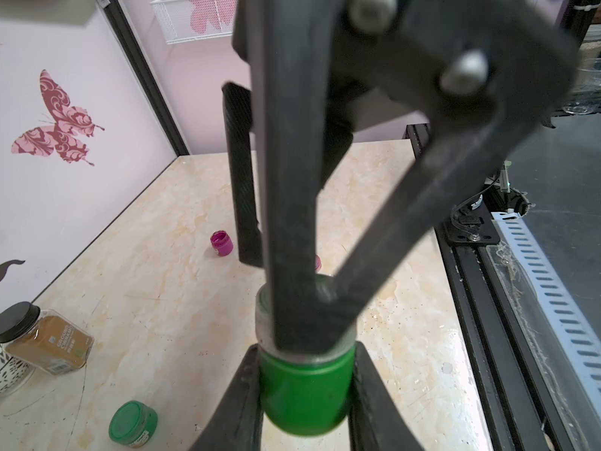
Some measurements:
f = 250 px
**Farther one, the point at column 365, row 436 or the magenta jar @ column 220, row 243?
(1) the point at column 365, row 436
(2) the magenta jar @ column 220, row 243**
2

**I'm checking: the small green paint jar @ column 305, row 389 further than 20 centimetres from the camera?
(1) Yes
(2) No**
2

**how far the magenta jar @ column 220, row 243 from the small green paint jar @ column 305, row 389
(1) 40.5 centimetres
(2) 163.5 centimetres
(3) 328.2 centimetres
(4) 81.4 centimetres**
1

